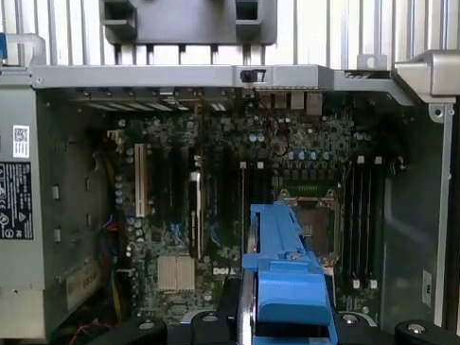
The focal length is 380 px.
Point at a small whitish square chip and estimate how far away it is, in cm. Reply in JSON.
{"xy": [174, 269], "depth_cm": 45.5}
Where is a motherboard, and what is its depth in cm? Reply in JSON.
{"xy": [250, 149], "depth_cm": 44.5}
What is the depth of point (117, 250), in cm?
43.9
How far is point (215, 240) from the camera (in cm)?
45.2
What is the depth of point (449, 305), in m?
0.32
